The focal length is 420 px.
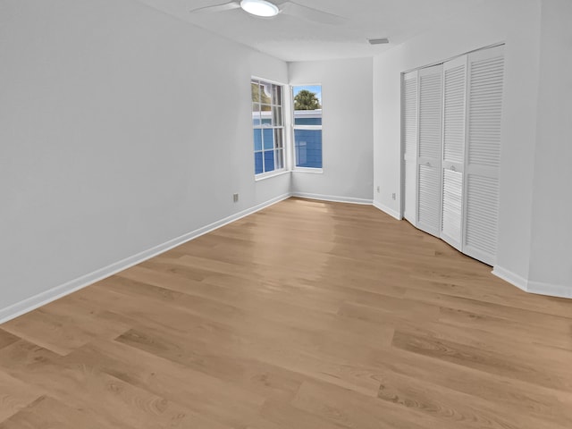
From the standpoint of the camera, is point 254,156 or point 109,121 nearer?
point 109,121

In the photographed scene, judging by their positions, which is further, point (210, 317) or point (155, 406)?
point (210, 317)

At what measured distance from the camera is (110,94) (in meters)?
3.61

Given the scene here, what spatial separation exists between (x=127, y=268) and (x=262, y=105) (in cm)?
363

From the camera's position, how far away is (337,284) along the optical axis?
11.4 ft

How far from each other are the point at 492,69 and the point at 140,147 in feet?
10.6

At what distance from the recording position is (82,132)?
3.38 m

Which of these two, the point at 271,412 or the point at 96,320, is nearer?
the point at 271,412

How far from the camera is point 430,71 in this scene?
15.3ft

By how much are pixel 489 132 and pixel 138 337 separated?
10.8ft

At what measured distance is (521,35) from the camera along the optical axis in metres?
3.15

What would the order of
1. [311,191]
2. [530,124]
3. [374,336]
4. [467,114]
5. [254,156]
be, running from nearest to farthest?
[374,336], [530,124], [467,114], [254,156], [311,191]

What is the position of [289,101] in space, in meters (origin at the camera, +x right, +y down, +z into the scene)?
(0.05, -1.94, 7.21)

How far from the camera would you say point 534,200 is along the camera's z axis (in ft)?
10.3

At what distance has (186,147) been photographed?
4645 millimetres

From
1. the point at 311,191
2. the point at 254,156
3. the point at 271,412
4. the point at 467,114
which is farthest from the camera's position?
the point at 311,191

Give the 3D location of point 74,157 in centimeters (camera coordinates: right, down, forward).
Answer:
(-168, -45, 333)

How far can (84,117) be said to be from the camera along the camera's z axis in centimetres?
339

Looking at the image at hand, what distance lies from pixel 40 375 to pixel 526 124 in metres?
3.61

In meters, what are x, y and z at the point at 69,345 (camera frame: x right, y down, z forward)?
(-1.32, 0.80, 2.56)

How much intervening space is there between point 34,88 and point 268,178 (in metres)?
3.97

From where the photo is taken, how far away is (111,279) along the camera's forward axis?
3.66 meters

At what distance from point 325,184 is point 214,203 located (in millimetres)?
2524
